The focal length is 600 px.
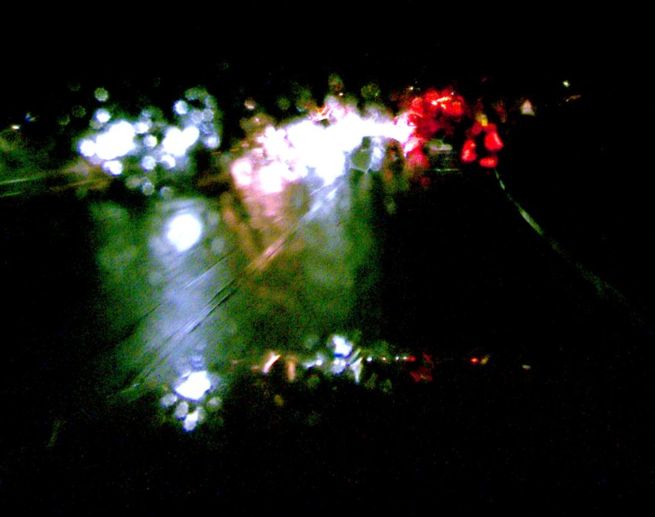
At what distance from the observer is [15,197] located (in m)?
12.9

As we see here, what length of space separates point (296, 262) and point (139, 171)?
350 inches

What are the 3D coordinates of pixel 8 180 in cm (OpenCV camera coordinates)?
(-634, -161, 1287)

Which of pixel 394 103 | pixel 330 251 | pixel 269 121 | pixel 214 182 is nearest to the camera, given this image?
pixel 330 251

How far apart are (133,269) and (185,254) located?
803 millimetres

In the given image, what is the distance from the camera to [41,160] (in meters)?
13.9

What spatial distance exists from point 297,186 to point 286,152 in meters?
11.1

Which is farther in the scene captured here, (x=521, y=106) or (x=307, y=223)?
(x=521, y=106)

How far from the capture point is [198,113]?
643 inches

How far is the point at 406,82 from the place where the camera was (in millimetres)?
13296

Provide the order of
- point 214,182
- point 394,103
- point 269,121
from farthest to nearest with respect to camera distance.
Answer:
point 269,121, point 214,182, point 394,103

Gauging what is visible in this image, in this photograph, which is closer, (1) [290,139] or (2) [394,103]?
(2) [394,103]

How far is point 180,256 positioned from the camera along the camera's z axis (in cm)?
737

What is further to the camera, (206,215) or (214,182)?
(214,182)

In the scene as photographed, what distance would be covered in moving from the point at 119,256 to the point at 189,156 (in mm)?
7864

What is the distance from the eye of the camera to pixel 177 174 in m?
14.8

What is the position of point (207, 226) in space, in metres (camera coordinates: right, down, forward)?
(-1.78, -0.50, 9.37)

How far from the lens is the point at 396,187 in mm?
13795

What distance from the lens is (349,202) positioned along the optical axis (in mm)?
11393

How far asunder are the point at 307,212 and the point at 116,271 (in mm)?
4252

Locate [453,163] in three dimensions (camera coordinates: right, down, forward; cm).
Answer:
(286, -209, 1345)

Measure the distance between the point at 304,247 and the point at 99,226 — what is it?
357cm

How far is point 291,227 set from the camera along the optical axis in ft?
29.5
